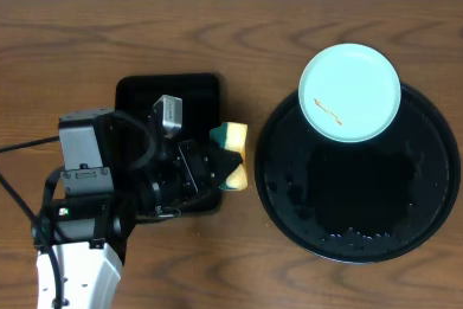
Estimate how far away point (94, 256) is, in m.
0.49
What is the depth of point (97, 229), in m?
0.50
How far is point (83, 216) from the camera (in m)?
0.51
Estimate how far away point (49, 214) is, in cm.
51.4
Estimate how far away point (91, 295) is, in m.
0.47
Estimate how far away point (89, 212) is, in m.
0.51
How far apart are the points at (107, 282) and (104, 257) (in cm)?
2.5
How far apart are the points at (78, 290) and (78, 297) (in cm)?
0.7
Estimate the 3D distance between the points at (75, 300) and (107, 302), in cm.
4.2
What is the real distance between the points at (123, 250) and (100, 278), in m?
0.06
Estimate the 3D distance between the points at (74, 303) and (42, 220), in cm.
9.7
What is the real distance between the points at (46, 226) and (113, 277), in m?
0.08
